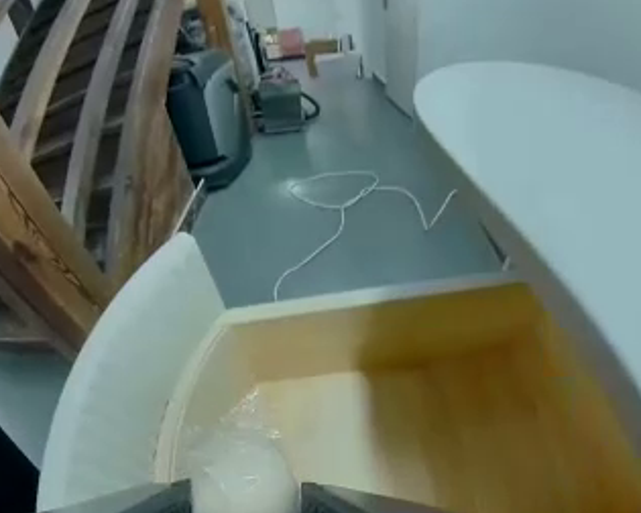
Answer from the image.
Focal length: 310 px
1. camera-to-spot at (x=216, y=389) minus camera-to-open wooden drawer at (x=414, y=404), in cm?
About -6.0 cm
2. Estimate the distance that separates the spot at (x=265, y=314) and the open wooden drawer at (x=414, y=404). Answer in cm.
About 16.9 cm
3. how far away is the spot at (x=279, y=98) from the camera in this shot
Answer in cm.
About 227.1 cm
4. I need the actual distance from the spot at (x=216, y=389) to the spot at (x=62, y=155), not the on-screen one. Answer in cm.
About 140.0 cm
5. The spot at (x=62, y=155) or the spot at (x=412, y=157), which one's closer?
The spot at (x=62, y=155)
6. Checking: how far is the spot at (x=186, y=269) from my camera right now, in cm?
About 18.6 cm
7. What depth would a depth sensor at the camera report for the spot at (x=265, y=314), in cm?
About 22.9 cm
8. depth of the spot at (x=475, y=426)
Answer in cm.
About 25.2 cm
